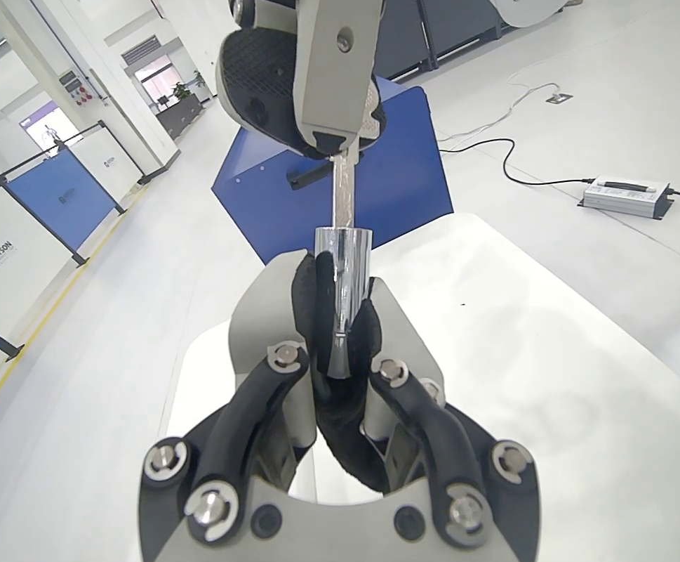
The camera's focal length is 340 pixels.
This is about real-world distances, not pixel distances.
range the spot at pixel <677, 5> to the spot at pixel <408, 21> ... 2.34m
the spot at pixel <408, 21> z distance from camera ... 3.44m
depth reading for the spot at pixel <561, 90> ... 2.16m
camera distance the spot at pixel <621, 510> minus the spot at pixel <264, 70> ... 0.13m
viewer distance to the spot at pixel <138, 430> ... 1.42m
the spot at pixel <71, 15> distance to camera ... 4.29m
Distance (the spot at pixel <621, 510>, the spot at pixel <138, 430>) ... 1.67m
